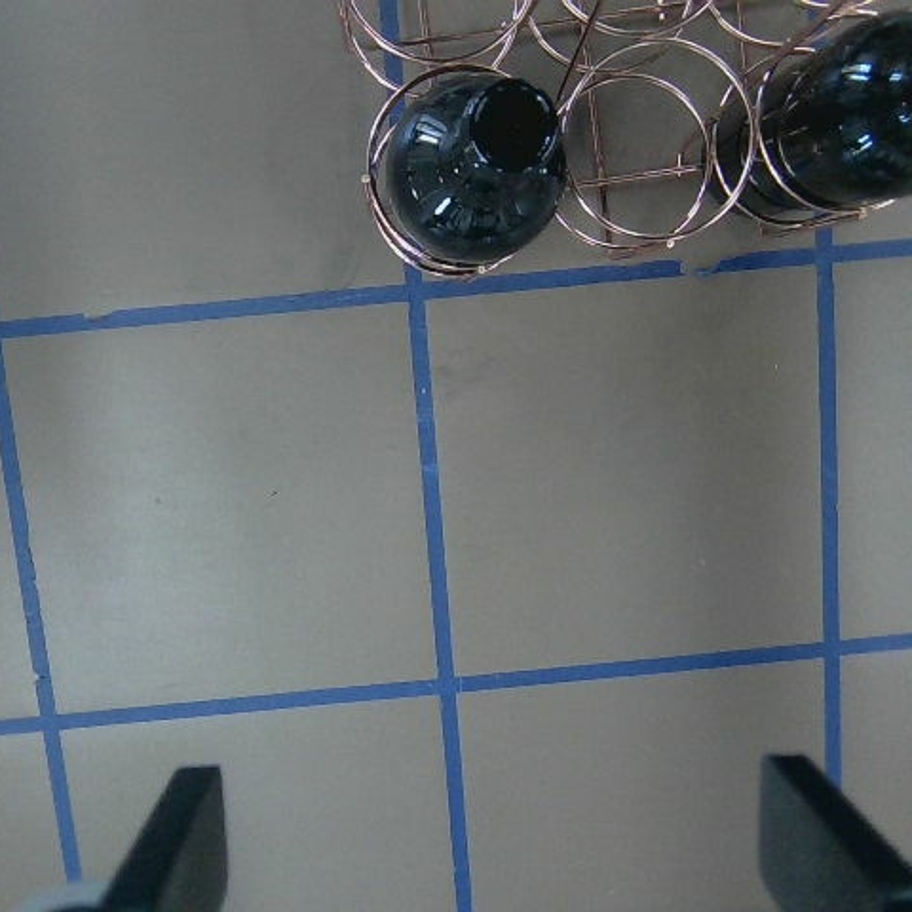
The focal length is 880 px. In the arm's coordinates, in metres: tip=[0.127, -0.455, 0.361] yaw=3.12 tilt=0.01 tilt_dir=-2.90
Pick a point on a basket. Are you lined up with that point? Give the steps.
Basket: at (627, 189)
Spot straight below the gripper: (437, 498)
Error right in the picture ≈ 0.112 m
Error up in the picture ≈ 0.176 m
Picture right, in the arm's axes = (cos(yaw), sin(yaw)) = (cos(3.12), sin(3.12)) = (-1.000, 0.022)
Picture up, in the arm's axes = (-sin(yaw), cos(yaw)) = (-0.022, -1.000)
Move = error right × picture right + error up × picture up = 0.112 × (-1.000, 0.022) + 0.176 × (-0.022, -1.000) = (-0.116, -0.174) m
Target = tip + move = (0.127, -0.455) + (-0.116, -0.174) = (0.011, -0.629) m
Distance to move = √((-0.116)² + (-0.174)²) = 0.209 m
Lined up (within 0.02 m)? 0.209 ≥ 0.02, so no
